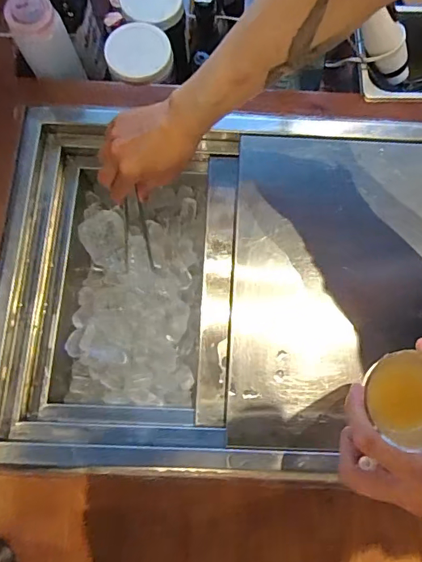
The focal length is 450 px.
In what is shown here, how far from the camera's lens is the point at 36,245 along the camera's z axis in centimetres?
59.1

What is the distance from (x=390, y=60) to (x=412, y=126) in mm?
107

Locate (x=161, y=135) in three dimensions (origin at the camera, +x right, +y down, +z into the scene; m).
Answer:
(-0.050, -0.153, 0.481)

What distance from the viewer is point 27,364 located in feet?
1.82

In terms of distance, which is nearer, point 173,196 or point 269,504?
point 269,504

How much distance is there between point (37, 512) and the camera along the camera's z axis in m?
0.51

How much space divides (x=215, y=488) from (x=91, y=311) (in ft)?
0.94

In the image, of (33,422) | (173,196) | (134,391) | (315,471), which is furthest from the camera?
(173,196)

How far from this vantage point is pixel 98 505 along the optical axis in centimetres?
49.8

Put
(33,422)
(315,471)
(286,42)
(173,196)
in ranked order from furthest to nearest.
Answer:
(173,196) > (33,422) > (315,471) > (286,42)

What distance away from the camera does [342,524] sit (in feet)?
1.58

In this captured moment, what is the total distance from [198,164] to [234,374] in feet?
0.96

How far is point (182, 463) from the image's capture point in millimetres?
503

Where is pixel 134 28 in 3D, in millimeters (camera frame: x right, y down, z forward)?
(-102, -347, 632)

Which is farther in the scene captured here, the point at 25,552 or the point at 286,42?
the point at 25,552

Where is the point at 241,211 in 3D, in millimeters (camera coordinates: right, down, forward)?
(40, -88, 567)

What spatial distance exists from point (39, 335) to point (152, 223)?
215 millimetres

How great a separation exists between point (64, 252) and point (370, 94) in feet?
1.52

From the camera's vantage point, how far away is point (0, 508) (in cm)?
50.9

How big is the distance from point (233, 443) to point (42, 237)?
347 mm

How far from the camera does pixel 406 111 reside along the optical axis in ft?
1.96

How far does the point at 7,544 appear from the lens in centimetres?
50.1

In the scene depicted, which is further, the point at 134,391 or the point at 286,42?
the point at 134,391
